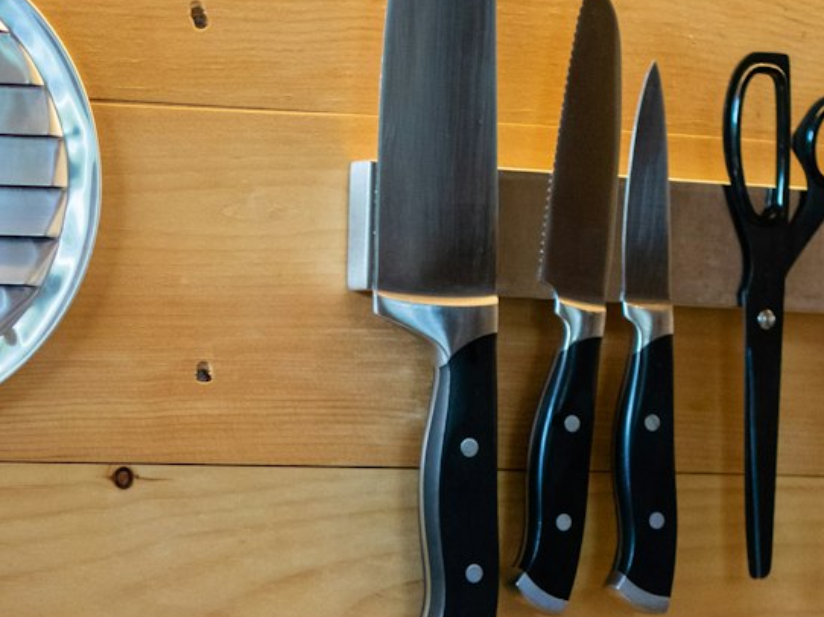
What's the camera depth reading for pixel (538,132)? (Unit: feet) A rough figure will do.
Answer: about 4 feet
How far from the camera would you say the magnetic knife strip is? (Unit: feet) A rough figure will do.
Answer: about 4 feet
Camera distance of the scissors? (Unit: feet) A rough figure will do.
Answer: about 4 feet
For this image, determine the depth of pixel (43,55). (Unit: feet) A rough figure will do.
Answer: about 4 feet
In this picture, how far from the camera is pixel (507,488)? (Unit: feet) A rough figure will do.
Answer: about 4 feet
